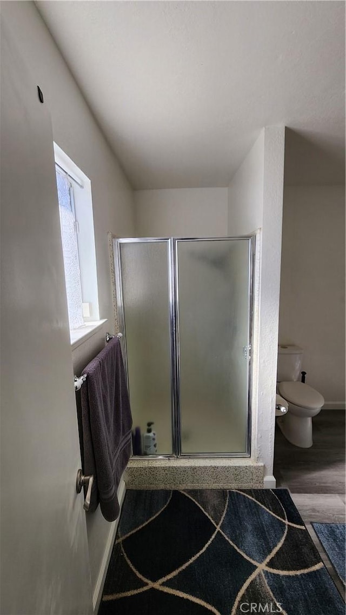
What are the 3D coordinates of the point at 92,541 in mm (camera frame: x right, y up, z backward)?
(-355, -1030, -1088)

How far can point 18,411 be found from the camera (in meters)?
0.45

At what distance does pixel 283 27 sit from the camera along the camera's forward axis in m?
0.86

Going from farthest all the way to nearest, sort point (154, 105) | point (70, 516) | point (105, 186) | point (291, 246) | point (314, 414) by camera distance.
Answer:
point (291, 246), point (314, 414), point (105, 186), point (154, 105), point (70, 516)

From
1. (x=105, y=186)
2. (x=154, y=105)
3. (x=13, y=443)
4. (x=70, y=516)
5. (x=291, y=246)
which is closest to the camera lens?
(x=13, y=443)

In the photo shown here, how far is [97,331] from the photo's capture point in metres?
1.30

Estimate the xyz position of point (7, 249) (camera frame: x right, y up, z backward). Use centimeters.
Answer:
(-29, 10, -43)

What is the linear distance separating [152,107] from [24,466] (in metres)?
1.54

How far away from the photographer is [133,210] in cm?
253

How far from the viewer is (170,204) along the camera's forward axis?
2.59 metres

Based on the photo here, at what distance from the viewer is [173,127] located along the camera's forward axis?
144 cm

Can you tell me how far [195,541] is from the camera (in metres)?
1.40

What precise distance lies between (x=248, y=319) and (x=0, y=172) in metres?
1.62

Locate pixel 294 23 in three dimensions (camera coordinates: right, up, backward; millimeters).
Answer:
(419, 976, -851)

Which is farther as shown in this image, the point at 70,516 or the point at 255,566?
the point at 255,566

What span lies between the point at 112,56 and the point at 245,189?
126 centimetres

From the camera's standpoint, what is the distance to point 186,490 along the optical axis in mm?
1776

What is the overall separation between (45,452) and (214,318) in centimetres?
142

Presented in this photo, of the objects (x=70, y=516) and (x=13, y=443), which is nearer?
(x=13, y=443)

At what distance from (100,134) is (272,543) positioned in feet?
8.30

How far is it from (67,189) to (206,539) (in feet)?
6.63

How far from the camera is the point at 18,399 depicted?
45 cm
